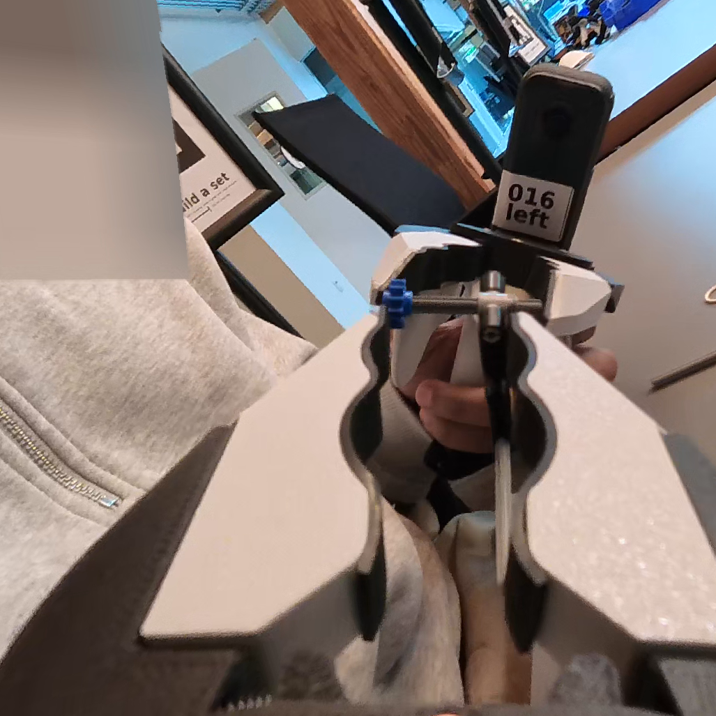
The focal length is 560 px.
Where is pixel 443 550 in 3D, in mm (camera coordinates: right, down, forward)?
(46, 99, 282)

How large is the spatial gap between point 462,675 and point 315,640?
181 mm

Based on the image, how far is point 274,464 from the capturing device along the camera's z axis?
89 millimetres

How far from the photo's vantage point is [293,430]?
9.5 cm

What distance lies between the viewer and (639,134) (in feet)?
2.120

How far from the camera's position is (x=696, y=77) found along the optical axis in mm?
599

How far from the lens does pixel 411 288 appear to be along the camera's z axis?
0.190 meters

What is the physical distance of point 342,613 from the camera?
0.232 feet

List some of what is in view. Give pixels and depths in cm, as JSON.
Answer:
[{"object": "small blue gear", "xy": [396, 293], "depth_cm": 14.6}]

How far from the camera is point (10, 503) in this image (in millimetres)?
215

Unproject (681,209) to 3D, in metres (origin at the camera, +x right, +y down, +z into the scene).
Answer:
(0.240, -0.110, 0.381)

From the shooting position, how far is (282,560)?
7.4cm
